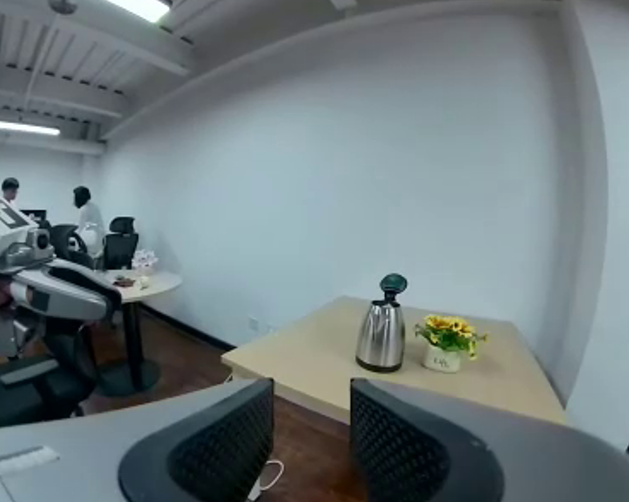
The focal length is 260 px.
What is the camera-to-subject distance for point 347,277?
5.383 feet

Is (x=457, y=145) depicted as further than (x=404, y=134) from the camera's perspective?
No

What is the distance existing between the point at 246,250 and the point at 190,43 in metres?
2.291

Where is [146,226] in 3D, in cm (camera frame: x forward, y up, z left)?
(293.5, 32.7, 214.7)

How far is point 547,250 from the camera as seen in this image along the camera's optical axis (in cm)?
106.9

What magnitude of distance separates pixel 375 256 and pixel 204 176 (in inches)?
69.66

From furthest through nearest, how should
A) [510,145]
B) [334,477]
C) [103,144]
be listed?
[103,144] → [510,145] → [334,477]

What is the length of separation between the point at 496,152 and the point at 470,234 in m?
0.465

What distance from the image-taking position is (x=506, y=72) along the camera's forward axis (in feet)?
3.543

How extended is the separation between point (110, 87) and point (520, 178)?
4711 mm

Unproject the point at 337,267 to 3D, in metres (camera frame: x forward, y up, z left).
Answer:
(1.674, -0.106, -0.151)

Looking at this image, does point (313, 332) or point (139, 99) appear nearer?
point (313, 332)

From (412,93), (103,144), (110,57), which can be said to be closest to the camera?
(412,93)

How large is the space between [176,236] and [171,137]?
3.763 ft

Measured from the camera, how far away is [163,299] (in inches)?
111.22

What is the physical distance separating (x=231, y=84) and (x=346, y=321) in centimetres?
226.0

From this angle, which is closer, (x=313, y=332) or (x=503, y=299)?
(x=313, y=332)

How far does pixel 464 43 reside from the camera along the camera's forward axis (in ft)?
3.836

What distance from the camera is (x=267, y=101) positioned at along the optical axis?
6.178 feet

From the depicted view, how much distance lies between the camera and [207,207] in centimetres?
228.9

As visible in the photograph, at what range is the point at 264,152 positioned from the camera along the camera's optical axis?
192.2 cm

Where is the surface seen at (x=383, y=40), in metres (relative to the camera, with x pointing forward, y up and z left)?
(1.401, 1.387, -0.459)

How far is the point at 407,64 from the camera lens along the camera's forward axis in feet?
4.430
